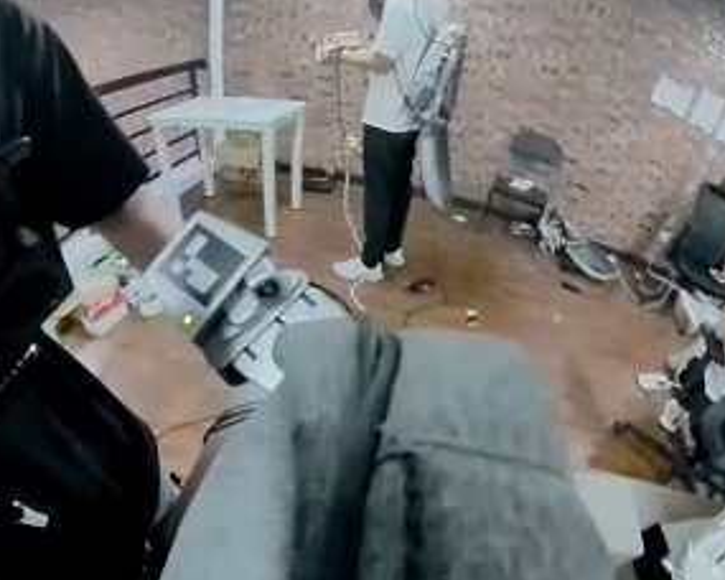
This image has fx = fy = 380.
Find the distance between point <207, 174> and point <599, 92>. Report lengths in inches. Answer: Just about 121.5 inches.
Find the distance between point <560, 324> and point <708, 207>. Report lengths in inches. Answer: Just about 64.2 inches.
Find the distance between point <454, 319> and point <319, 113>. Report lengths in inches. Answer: Just about 85.4 inches.
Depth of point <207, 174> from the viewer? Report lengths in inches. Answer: About 125.7 inches from the camera.
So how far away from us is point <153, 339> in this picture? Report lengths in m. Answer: I'd say 1.790 metres.
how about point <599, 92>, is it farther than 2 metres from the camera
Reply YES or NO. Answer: YES
